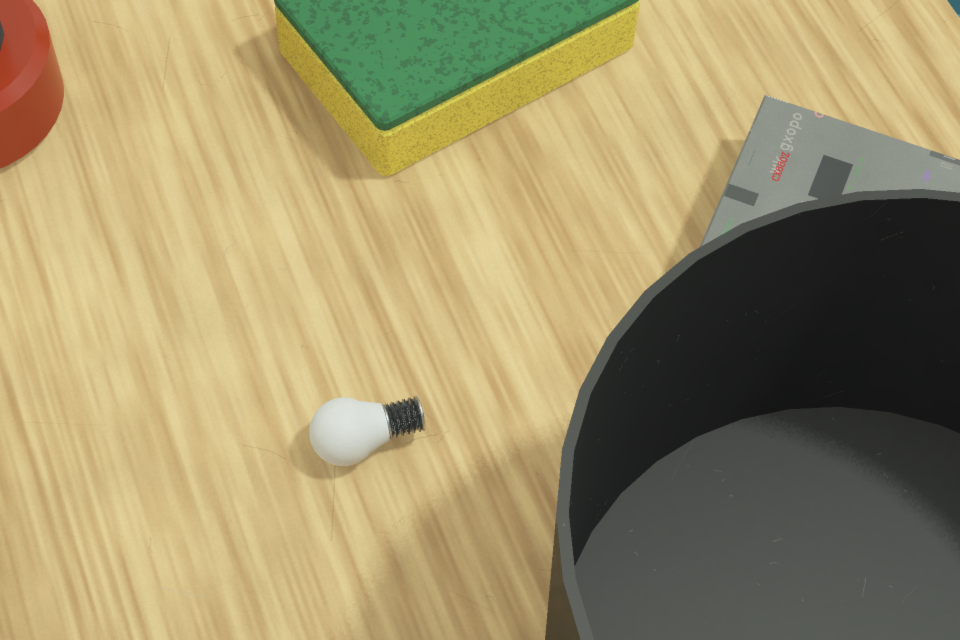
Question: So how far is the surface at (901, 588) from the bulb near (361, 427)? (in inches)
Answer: 6.8in

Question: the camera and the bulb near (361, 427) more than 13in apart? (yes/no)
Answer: yes

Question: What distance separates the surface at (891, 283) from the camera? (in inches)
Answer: 19.2in

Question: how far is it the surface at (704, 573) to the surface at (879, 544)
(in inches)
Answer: 2.2in

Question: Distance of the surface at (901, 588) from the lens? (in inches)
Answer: 20.2in

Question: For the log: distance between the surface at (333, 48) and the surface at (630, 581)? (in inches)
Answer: 8.4in

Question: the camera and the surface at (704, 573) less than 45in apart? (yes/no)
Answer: yes

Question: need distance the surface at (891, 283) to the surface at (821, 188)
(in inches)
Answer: 3.3in

